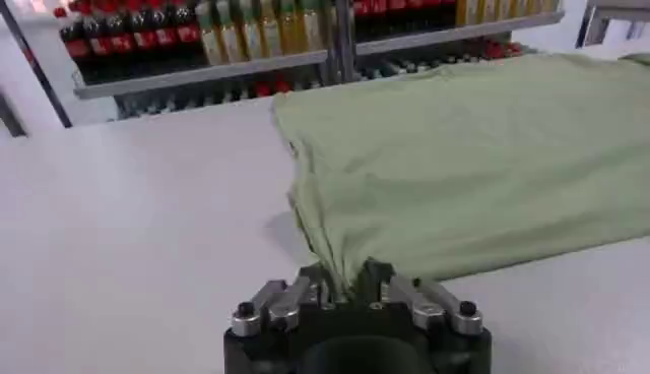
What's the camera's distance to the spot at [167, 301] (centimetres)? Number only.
22.0
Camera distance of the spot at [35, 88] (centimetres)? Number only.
164.6
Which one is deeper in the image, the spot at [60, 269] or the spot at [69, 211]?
spot at [69, 211]
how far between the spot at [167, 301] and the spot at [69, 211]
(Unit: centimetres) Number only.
17.3
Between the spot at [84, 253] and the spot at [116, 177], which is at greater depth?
spot at [116, 177]
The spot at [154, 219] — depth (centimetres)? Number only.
29.2
